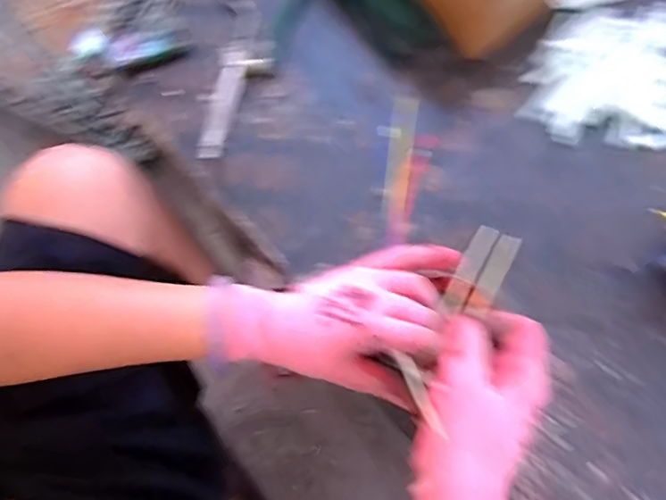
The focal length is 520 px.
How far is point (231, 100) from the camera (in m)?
0.449
